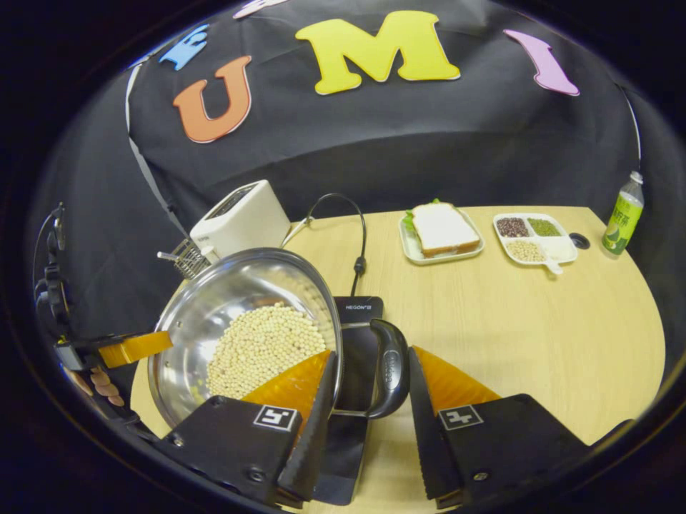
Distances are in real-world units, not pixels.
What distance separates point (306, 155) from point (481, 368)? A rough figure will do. 0.63 m
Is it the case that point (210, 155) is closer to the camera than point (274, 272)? no
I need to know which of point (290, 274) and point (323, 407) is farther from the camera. point (290, 274)
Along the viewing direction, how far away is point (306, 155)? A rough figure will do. 0.55 m
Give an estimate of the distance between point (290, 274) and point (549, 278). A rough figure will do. 0.39 m
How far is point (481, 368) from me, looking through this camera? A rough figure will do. 0.21 m
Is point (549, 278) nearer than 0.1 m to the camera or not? no
